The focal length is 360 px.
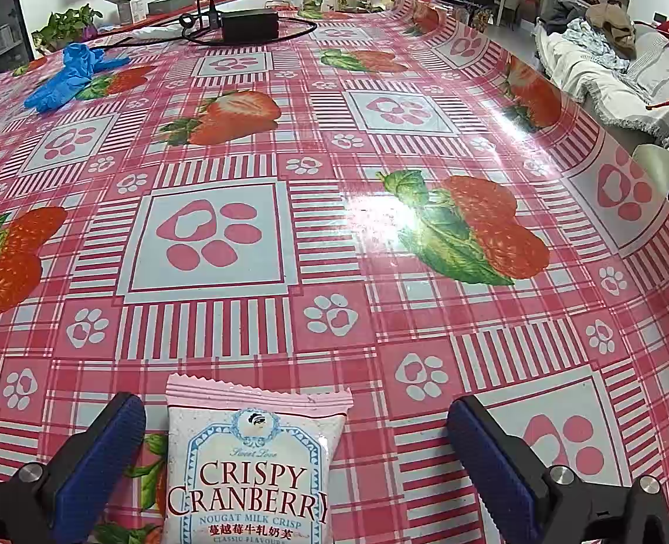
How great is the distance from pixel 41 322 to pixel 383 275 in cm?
14.5

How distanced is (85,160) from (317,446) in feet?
0.725

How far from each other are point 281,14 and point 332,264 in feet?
1.637

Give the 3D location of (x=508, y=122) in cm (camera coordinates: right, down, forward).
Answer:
(13.6, -11.5, 23.9)

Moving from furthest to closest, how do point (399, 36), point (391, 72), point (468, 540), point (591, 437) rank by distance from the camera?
point (399, 36) > point (391, 72) > point (591, 437) > point (468, 540)

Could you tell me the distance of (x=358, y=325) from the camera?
0.422 ft

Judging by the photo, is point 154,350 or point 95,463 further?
point 154,350

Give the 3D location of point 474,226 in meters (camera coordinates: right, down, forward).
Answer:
(0.069, -0.023, 0.168)

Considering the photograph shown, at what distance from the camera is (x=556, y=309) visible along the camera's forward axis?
0.141m

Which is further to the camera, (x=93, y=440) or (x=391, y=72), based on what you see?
(x=391, y=72)

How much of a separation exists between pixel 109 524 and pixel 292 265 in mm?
116

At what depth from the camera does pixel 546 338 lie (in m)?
0.131

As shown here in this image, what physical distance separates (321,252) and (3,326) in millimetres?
149

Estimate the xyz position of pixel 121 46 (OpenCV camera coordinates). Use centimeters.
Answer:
(-28.3, -32.3, 36.6)

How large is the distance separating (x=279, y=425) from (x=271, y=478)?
15 millimetres

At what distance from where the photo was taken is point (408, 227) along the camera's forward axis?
16.3cm

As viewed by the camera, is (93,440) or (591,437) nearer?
(93,440)

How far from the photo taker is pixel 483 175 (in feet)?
0.647

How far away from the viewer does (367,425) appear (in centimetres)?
10.6

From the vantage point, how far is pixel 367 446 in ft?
0.335

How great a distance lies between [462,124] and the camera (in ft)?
0.779

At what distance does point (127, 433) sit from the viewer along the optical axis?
0.083 meters

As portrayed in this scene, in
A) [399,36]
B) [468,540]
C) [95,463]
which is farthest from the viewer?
[399,36]
